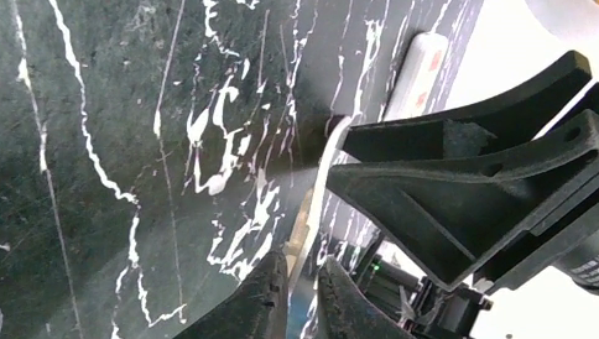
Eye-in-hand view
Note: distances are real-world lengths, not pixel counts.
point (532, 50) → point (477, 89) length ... 8.9 cm.
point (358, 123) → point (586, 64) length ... 12.1 cm.
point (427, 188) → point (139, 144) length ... 15.0 cm.
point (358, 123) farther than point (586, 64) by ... 7.2 cm.
